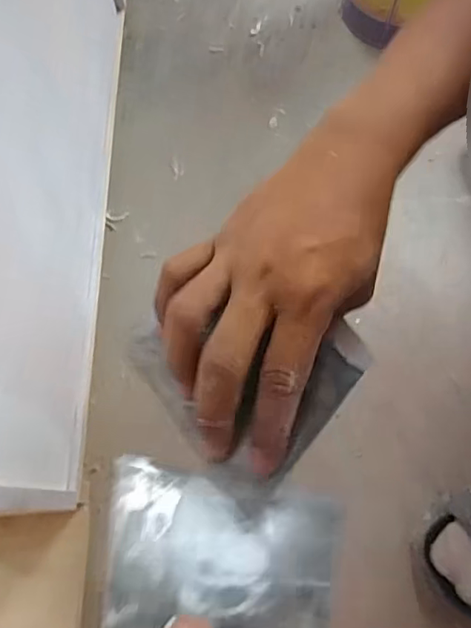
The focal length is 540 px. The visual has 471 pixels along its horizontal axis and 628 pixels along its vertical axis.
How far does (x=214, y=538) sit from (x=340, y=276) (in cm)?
12.9

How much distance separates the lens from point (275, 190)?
10.84 inches

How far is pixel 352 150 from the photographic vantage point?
0.26m

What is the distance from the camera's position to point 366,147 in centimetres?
26.3

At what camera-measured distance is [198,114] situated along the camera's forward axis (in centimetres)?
70.1

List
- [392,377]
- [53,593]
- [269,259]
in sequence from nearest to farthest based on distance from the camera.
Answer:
[269,259] < [53,593] < [392,377]

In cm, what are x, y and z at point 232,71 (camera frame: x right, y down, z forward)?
(-0.5, -34.4, 72.5)

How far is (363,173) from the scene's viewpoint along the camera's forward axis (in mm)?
259

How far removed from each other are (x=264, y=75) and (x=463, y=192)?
0.32m

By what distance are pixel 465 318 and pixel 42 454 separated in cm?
44.4

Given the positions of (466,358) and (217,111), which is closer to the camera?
(466,358)

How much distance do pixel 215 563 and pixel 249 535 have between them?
0.02 metres

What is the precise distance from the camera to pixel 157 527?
262 millimetres

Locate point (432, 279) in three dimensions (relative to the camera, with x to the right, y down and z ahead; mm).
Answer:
(232, -42, 620)

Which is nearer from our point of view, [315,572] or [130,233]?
[315,572]

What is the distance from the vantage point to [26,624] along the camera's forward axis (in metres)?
0.52

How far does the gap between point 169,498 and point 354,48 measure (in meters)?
0.70

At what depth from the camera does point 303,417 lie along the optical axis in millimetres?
272

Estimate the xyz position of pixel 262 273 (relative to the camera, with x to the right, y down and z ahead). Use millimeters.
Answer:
(13, -21, 255)

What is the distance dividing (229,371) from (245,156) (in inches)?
19.40

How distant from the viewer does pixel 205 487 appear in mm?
277

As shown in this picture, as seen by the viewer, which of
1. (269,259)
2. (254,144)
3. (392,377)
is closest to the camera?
(269,259)
